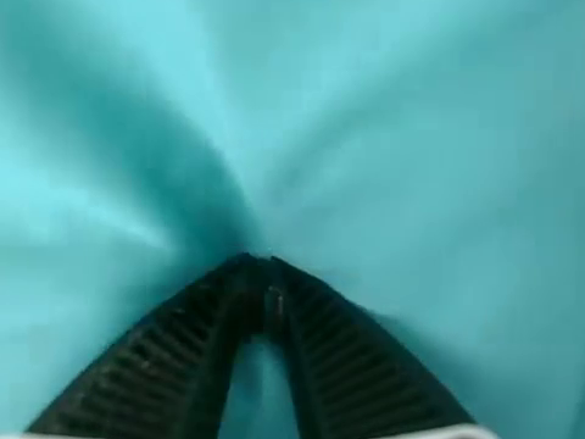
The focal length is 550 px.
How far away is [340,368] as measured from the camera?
9.8 centimetres

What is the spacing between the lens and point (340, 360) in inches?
3.92

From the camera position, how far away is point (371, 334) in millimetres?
104

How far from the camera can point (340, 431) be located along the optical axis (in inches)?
3.44

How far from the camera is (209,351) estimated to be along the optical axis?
0.099 metres

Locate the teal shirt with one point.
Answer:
[400,98]

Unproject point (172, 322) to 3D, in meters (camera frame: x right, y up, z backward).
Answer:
(-0.023, -0.019, -0.105)

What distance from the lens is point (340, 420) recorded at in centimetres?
8.9

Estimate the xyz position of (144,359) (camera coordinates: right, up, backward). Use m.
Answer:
(-0.026, -0.024, -0.097)

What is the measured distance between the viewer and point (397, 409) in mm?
90

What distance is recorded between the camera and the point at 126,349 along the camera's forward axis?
0.100 m
